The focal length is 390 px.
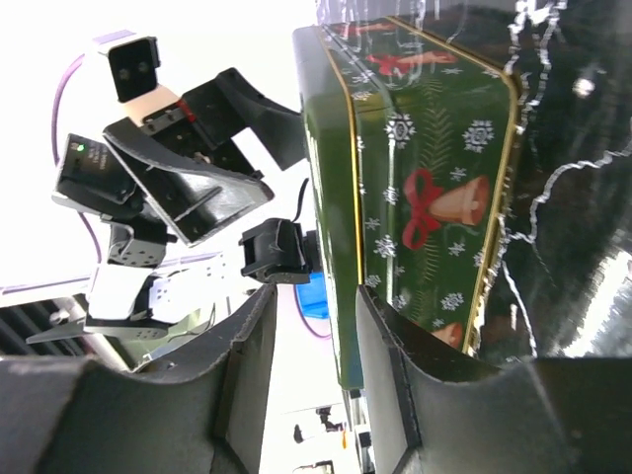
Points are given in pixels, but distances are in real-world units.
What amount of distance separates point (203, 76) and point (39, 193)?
1.392 ft

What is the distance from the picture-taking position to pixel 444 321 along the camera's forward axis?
187mm

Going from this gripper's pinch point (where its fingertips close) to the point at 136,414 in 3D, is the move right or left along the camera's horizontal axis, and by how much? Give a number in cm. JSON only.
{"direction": "left", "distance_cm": 1.9}

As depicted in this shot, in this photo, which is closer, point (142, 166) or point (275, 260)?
point (142, 166)

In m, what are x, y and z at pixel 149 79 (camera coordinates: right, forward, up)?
(-0.137, 0.309, 0.130)

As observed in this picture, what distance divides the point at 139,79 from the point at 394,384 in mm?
317

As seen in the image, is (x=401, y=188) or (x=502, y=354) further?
(x=502, y=354)

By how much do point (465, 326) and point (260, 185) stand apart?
144 mm

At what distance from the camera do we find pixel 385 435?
83 millimetres

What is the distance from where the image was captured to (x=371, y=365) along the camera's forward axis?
0.10m

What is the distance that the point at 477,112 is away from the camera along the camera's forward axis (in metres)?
0.13

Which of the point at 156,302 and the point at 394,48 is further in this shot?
the point at 156,302

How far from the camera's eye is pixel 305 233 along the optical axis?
55.6 cm

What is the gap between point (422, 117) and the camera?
0.12 metres

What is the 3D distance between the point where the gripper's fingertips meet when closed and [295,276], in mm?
384

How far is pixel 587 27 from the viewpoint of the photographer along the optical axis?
0.10 meters

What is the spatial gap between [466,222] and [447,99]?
0.05 m

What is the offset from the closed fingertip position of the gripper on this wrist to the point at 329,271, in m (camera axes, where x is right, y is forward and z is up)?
(0.006, 0.012, 0.007)

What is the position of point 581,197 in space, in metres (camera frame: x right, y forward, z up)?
(0.073, 0.107, 0.012)

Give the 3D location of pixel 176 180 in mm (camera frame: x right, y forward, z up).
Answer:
(-101, 271, 43)

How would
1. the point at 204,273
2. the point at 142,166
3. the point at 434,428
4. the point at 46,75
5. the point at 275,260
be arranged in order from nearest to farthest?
the point at 434,428, the point at 142,166, the point at 275,260, the point at 204,273, the point at 46,75

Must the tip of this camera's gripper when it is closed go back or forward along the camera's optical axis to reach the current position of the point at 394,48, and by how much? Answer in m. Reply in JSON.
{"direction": "forward", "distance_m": 0.021}

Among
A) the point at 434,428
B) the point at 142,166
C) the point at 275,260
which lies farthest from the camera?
the point at 275,260

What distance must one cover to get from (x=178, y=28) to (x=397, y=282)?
629 mm

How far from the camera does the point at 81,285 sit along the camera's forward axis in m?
0.92

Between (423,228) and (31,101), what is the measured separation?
77.4 cm

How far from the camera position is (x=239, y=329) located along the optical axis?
9.8 centimetres
